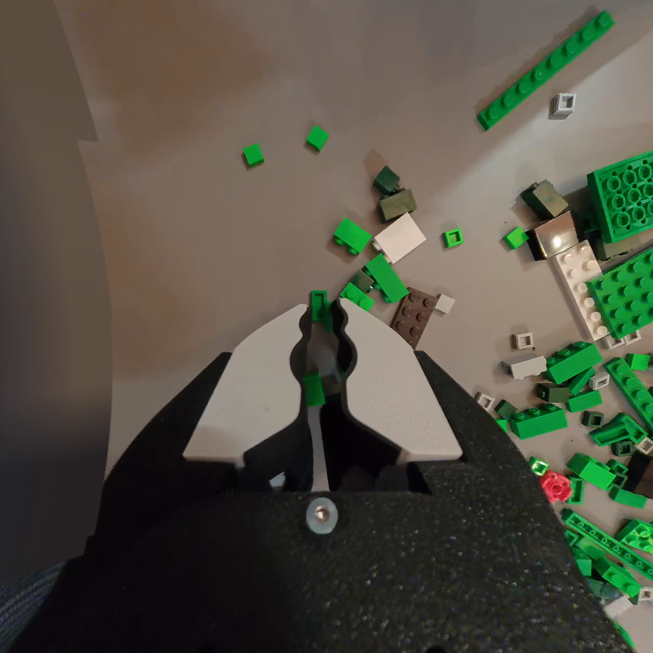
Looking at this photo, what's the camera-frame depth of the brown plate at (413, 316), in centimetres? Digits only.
14.1
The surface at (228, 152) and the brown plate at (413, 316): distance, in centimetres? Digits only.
12.5
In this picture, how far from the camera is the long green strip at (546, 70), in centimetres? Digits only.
12.4
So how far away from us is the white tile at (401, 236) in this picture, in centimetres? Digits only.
13.2
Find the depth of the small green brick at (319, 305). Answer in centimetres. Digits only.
14.5
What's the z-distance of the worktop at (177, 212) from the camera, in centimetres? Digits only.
14.3
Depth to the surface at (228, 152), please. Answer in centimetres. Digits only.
13.8
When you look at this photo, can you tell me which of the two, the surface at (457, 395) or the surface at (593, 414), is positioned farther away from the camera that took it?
surface at (593, 414)
